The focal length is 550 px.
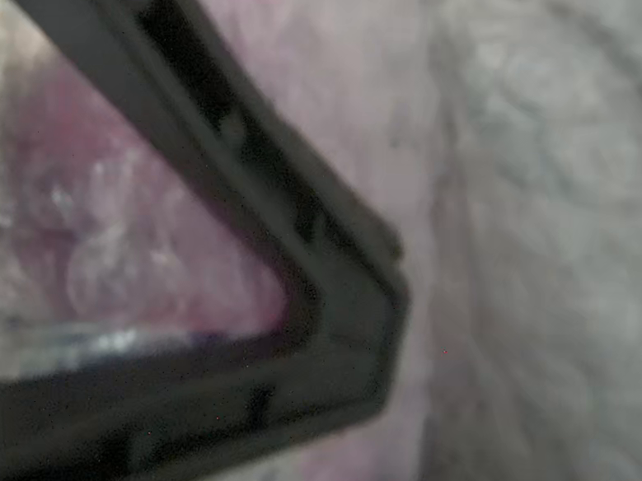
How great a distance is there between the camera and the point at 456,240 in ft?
0.319

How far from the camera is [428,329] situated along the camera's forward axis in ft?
0.328

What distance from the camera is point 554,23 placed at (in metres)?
0.087

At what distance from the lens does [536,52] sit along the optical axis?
0.089 m

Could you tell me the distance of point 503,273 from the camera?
94mm

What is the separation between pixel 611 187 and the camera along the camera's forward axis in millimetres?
87

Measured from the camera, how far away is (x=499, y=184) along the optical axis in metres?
0.093

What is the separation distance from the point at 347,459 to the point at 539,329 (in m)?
0.032

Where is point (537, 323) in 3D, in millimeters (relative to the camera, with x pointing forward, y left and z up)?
(93, -28, -10)

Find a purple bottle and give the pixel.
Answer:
(113, 204)

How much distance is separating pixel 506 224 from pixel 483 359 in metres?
0.019

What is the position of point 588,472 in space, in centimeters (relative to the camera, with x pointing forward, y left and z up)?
(9.2, -3.2, -2.7)

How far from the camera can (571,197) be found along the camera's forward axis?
0.089m
